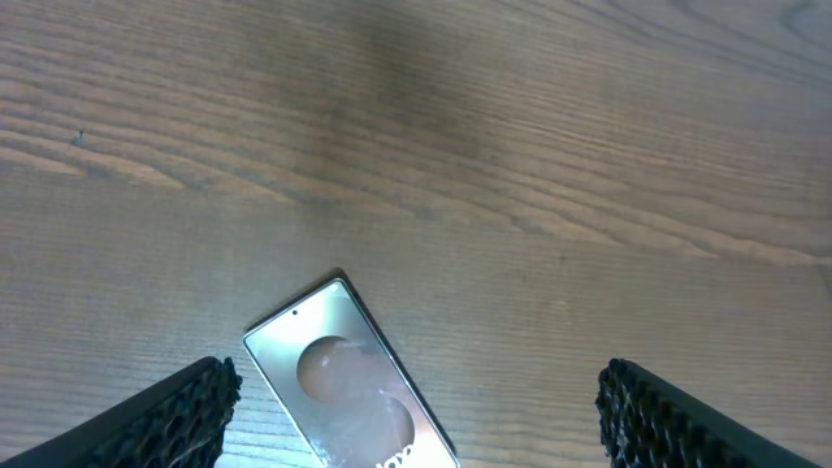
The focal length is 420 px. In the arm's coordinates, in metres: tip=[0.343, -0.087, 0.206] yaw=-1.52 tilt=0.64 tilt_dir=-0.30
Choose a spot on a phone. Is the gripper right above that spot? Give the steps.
Phone: at (319, 350)
Spot straight below the gripper: (343, 323)
Gap right in the picture ≈ -0.016 m
Gap up in the picture ≈ -0.018 m
Picture right, in the arm's axes = (cos(yaw), sin(yaw)) = (cos(-1.52), sin(-1.52)) = (0.051, -0.999)
Picture up, in the arm's axes = (-sin(yaw), cos(yaw)) = (0.999, 0.051)
Move = gap right × picture right + gap up × picture up = -0.016 × (0.051, -0.999) + (-0.018) × (0.999, 0.051) = (-0.019, 0.015) m
Goal = tip + move = (0.343, -0.087) + (-0.019, 0.015) = (0.324, -0.072) m
Distance to move = √((-0.019)² + 0.015²) = 0.024 m
Lined up (within 0.02 m)? 0.024 ≥ 0.02, so no
